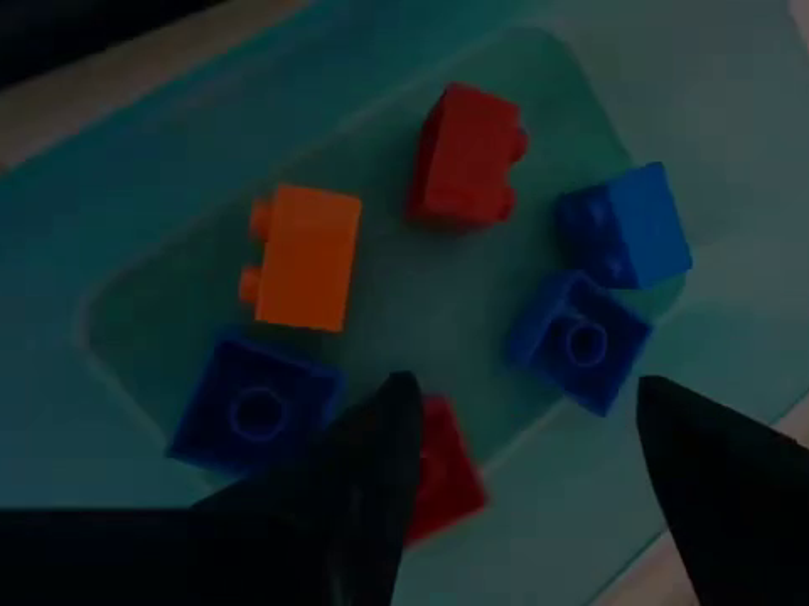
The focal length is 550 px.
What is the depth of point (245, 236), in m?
0.149
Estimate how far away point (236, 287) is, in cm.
14.9
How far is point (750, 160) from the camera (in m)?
0.199
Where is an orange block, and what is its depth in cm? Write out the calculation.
Pixel: (304, 256)
Edge pixels: (289, 325), (310, 188)
Size in the image = sqrt((310 - 289)**2 + (325 - 188)**2) = 139 px
Actual size ~ 3.1 cm
Depth = focal length * actual size / size in the image = 550 * 3.1 / 139 = 12.3 cm
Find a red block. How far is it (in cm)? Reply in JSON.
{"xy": [466, 152], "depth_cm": 13.3}
